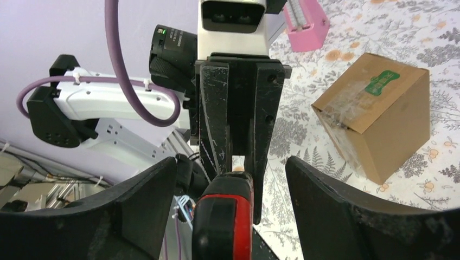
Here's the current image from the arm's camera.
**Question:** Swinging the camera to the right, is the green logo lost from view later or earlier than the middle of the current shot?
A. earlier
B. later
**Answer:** B

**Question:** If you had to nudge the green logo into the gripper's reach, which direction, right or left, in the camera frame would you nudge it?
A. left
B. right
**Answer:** A

